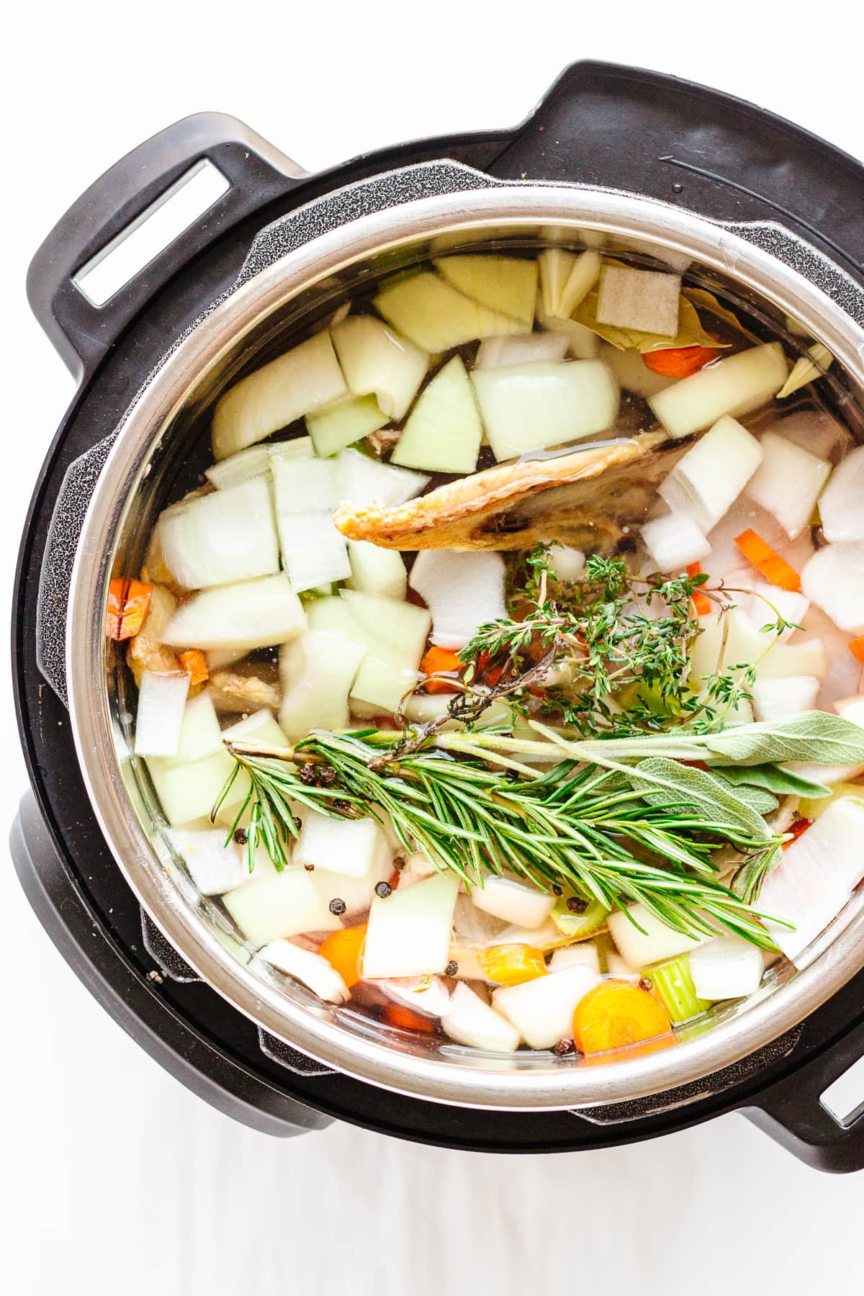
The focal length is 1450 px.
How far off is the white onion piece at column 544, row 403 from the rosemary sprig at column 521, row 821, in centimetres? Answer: 11.6
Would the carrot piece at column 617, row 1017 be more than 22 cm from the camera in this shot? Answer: Yep
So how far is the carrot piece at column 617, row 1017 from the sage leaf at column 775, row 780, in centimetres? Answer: 8.2
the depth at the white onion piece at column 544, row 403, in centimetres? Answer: 40.4
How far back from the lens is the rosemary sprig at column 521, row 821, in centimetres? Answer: 40.1
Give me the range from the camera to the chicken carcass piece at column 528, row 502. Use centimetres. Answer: 40.4
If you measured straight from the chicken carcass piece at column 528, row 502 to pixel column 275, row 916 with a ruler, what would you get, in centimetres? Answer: 13.8
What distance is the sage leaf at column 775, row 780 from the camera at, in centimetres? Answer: 39.7
